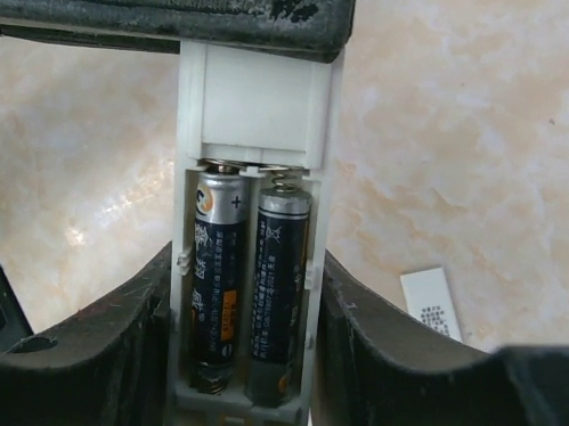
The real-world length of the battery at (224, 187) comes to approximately 5 centimetres.
